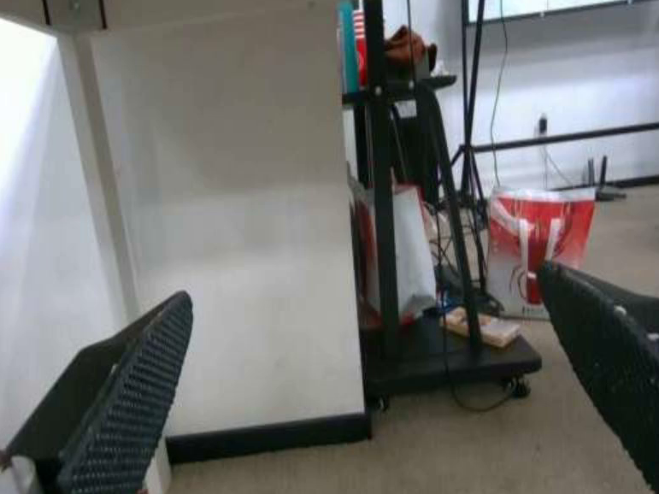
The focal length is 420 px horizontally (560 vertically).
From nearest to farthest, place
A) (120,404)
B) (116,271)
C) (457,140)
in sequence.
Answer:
1. (120,404)
2. (116,271)
3. (457,140)

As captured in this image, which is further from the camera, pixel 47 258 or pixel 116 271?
pixel 47 258

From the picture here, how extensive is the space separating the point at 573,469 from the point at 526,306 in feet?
1.952

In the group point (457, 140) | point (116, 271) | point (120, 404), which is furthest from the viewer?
point (457, 140)

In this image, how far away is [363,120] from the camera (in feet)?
3.894

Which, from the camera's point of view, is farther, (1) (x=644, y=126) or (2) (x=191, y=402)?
(1) (x=644, y=126)

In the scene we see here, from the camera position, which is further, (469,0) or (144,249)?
(469,0)

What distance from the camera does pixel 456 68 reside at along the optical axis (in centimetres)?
272.4

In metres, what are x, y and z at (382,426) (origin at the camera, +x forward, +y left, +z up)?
(0.942, -0.123, -0.305)

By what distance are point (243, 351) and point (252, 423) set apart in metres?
0.128

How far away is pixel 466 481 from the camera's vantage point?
0.771 metres

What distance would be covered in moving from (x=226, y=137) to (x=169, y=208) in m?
0.158

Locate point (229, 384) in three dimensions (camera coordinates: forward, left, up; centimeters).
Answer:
(89.0, 21.1, -22.1)

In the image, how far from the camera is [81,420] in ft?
0.235

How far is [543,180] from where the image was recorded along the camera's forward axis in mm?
2921

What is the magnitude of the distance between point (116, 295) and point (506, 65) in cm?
279.3

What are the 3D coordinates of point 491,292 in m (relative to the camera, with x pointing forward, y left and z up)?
(1.366, -0.535, -0.114)

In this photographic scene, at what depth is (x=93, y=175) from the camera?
0.703m

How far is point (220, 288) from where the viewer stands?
0.853 meters

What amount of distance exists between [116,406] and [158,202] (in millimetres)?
803

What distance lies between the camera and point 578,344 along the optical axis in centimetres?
9.9

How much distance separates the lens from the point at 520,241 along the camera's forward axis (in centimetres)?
128.5

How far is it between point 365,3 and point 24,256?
800mm
